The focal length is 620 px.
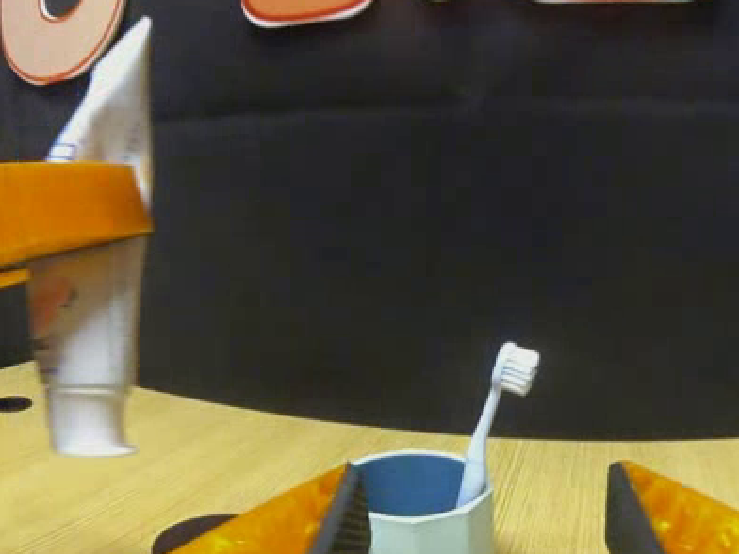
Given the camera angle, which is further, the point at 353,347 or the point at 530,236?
the point at 353,347

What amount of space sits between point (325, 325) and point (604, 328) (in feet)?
0.717

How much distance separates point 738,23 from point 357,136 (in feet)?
0.890

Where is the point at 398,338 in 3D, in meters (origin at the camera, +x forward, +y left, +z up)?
(0.471, -0.022, -0.054)

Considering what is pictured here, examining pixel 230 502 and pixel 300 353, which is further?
pixel 300 353

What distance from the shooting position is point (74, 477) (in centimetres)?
40.8

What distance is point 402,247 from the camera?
17.26 inches

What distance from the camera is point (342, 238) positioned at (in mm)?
453

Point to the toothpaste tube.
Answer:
(95, 277)

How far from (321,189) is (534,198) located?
0.512 ft

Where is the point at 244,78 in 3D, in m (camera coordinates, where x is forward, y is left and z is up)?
(0.431, 0.100, 0.167)

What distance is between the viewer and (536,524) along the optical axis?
35.1 centimetres

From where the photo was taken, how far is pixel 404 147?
407mm

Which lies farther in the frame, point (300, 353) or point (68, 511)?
point (300, 353)

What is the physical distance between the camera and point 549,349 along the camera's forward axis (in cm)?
43.2

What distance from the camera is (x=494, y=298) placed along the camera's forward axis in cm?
42.9

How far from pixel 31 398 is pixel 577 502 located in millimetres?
526

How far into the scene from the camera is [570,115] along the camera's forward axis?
1.167ft

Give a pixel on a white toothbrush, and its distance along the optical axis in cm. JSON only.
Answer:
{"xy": [515, 372], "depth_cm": 21.5}

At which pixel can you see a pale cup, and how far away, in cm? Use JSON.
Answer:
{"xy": [421, 551], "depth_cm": 22.5}
